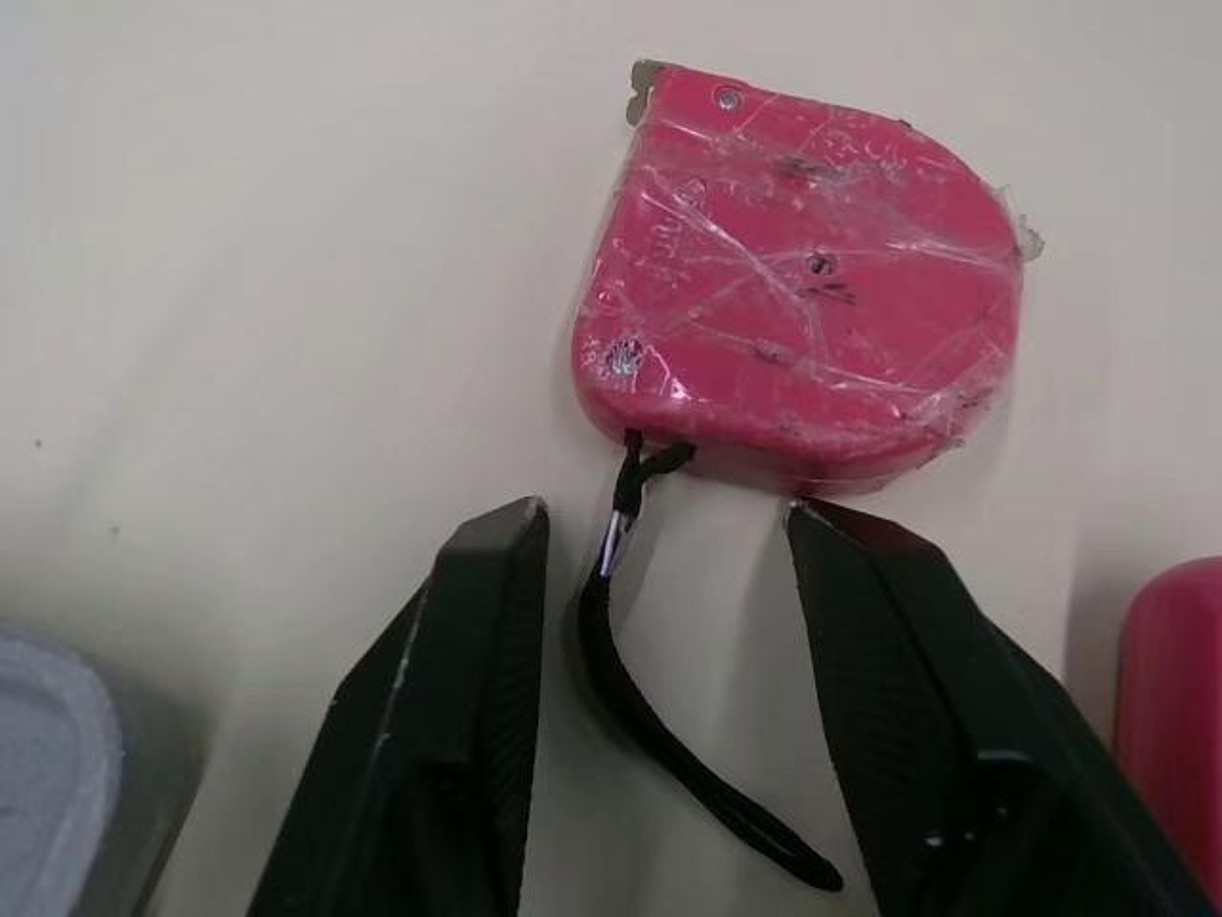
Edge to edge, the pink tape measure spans 2 inches.
